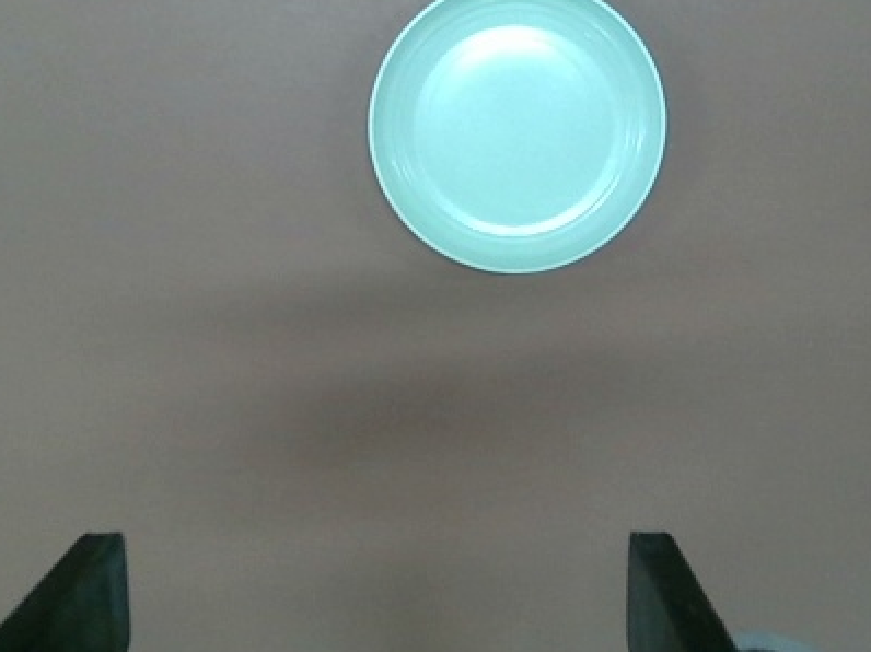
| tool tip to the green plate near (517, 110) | 444 mm |
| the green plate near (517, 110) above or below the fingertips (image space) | above |
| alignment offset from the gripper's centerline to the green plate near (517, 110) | 67 mm right, 107 mm up |
